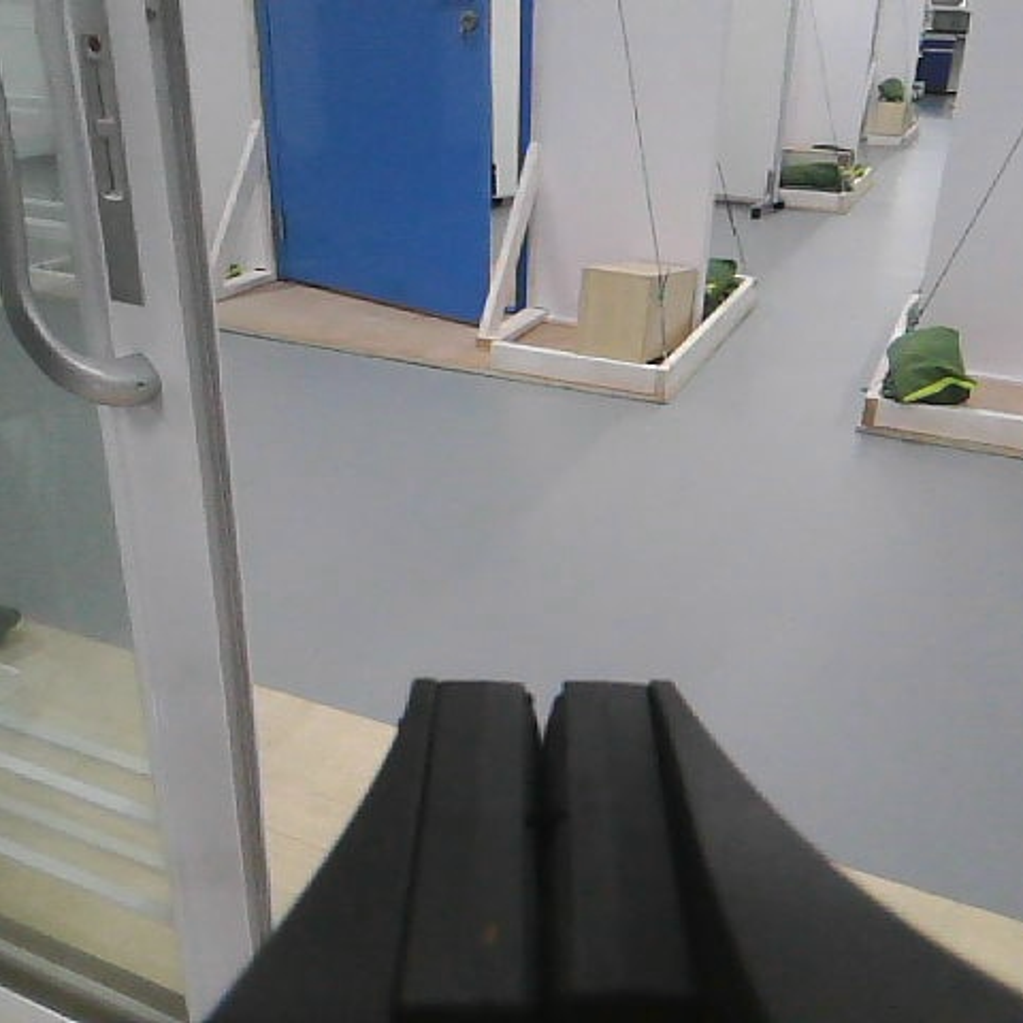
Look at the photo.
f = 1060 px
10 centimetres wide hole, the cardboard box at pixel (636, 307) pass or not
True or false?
False.
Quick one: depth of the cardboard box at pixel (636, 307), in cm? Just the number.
277
